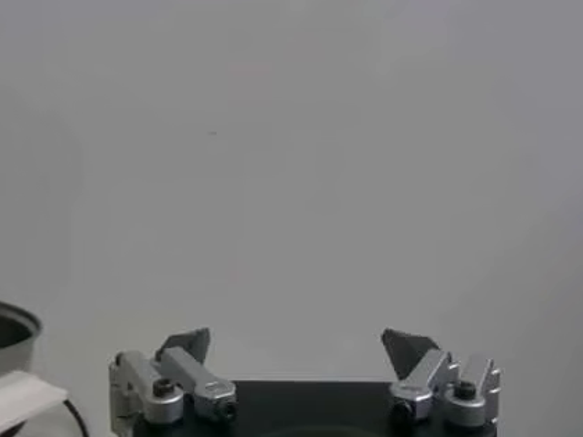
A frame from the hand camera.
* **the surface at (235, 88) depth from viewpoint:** 62.8cm
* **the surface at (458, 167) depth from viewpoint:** 56.4cm
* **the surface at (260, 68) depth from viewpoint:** 62.5cm
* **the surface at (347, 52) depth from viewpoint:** 60.5cm
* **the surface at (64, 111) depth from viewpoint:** 66.3cm
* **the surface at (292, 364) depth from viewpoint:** 57.8cm
